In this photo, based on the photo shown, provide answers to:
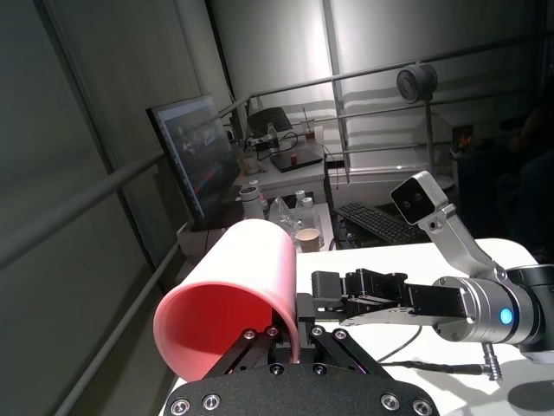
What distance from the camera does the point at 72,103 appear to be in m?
1.13

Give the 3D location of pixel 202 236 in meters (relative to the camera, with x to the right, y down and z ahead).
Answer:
(-0.263, 0.104, 1.239)

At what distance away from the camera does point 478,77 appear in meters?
2.93

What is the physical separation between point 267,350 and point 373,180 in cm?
352.5

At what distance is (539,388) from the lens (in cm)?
40.4

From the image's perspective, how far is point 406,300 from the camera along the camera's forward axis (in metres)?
0.26

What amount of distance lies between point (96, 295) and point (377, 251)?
89.9cm

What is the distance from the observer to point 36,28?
102.4cm

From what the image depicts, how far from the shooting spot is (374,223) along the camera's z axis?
1299 millimetres

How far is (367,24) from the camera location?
296.4 cm

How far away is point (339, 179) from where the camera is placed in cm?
363.6

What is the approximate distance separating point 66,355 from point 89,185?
0.54 meters

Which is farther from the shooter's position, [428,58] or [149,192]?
[428,58]

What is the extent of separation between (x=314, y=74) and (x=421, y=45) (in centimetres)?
95.5

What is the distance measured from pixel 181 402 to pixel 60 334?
1.05 m

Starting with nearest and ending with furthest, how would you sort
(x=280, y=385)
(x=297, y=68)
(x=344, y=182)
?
(x=280, y=385) → (x=297, y=68) → (x=344, y=182)

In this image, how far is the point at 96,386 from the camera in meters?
1.05

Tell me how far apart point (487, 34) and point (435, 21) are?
43.1 cm

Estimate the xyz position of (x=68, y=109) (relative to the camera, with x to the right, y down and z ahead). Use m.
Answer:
(-0.678, -0.323, 1.109)

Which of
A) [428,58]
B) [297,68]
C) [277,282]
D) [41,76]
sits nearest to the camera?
[277,282]

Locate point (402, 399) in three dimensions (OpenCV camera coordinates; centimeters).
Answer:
(3.9, 5.8, 10.2)

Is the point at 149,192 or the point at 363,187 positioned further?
the point at 363,187
